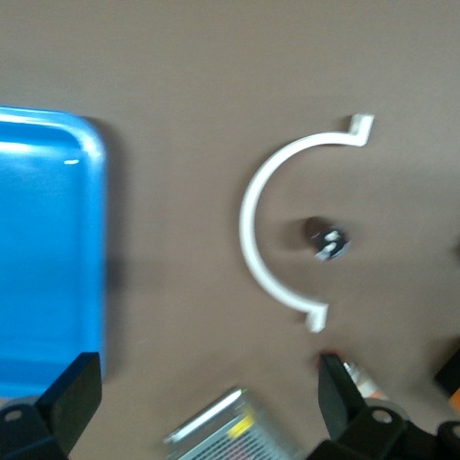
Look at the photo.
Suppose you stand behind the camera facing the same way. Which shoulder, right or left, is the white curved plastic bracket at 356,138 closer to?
right

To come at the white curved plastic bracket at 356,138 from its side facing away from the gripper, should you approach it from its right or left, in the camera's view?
right

